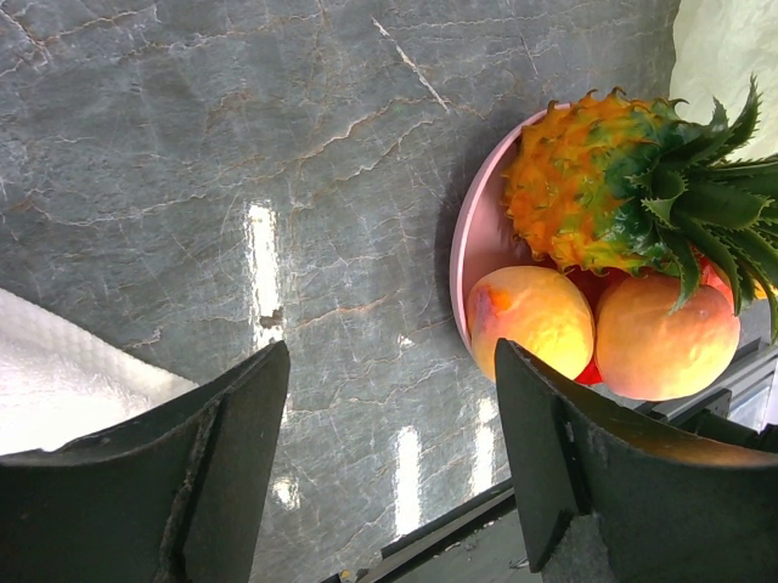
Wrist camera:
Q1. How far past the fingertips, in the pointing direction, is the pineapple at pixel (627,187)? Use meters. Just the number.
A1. 0.099

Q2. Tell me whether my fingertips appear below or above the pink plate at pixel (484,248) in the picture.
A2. below

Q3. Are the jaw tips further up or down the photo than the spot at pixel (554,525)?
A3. up

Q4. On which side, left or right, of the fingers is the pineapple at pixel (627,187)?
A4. right

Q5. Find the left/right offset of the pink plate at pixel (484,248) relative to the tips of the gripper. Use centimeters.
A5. right: 6.0

